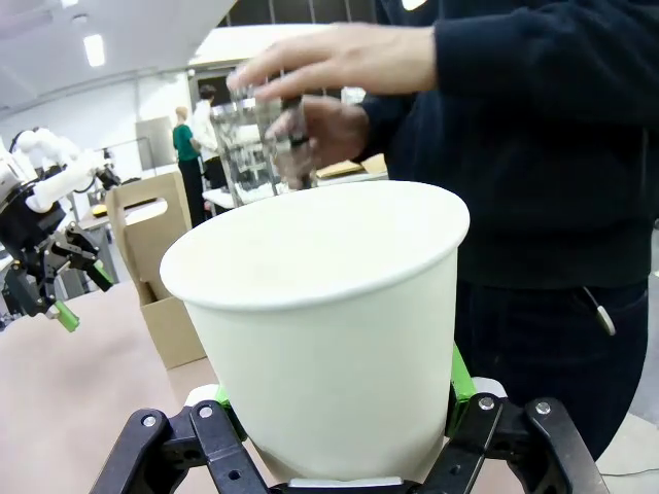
depth reading for the spot at pixel (48, 108) (m): 4.48
the spot at pixel (162, 246) vs the spot at pixel (55, 149) closest: spot at pixel (162, 246)
which farther the spot at pixel (356, 170) or the spot at pixel (42, 422): spot at pixel (356, 170)
the spot at pixel (67, 26)/the spot at pixel (98, 302) farther from lens: spot at pixel (67, 26)
Euclidean distance the spot at pixel (55, 149) to the spot at pixel (98, 302) (m): 1.80
distance the spot at pixel (67, 26) to the spot at pixel (42, 422) (m): 3.72
